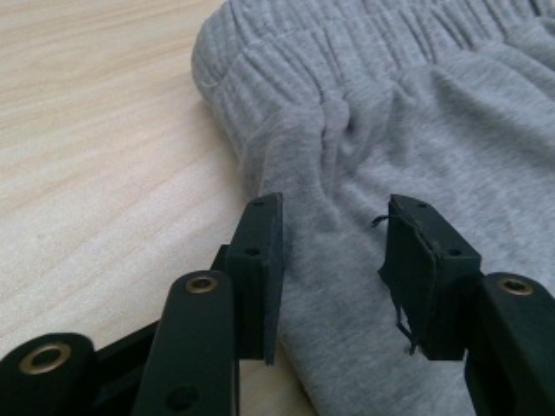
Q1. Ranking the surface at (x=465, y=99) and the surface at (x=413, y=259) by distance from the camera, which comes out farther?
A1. Looks like the surface at (x=465, y=99).

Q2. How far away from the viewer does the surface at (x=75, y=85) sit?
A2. Maybe 14 cm.

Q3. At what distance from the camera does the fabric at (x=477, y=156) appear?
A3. About 13 cm.

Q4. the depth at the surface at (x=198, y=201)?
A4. Around 13 cm.

